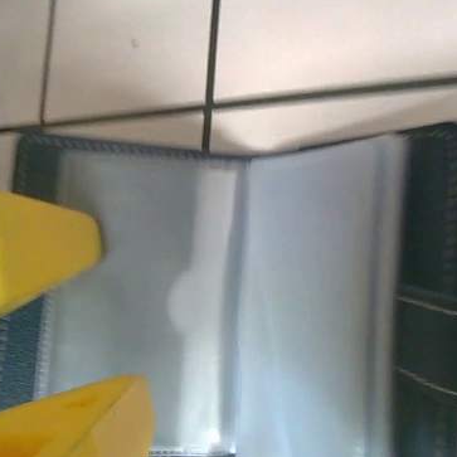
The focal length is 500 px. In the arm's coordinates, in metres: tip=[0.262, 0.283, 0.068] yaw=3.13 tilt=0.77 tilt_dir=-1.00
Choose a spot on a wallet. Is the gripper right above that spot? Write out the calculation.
Wallet: at (281, 291)
Where the gripper would land: (398, 363)
Gap right in the picture ≈ -0.039 m
Gap up in the picture ≈ 0.021 m
Picture right, in the arm's axes = (cos(yaw), sin(yaw)) = (cos(3.13), sin(3.13)) = (-1.000, 0.012)
Picture up, in the arm's axes = (-sin(yaw), cos(yaw)) = (-0.012, -1.000)
Move = gap right * picture right + gap up * picture up = -0.039 * (-1.000, 0.012) + 0.021 * (-0.012, -1.000) = (0.039, -0.021) m
Target = tip + move = (0.262, 0.283) + (0.039, -0.021) = (0.301, 0.262) m
Length of the move = sqrt(0.039^2 + (-0.021)^2) = 0.044 m
Lined up (within 0.02 m)? 0.044 >= 0.02, so no
